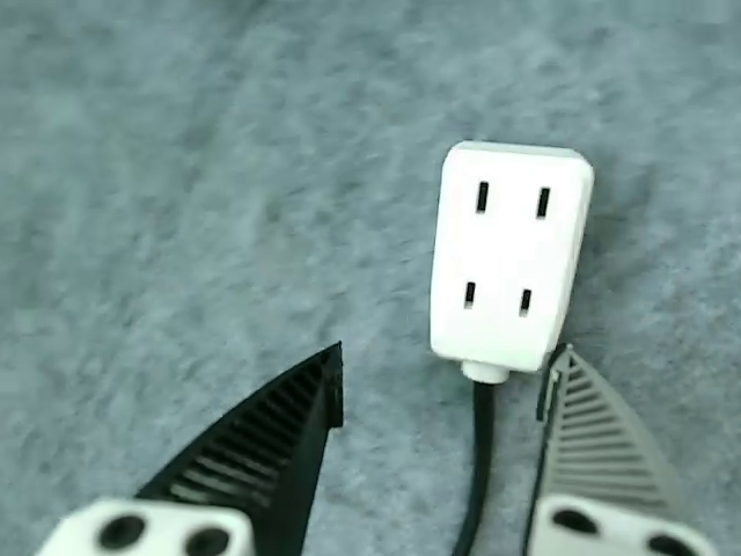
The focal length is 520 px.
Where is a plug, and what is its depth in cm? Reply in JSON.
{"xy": [513, 207], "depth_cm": 11.7}
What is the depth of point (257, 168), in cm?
13.2
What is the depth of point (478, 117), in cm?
12.1
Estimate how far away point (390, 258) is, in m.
0.135
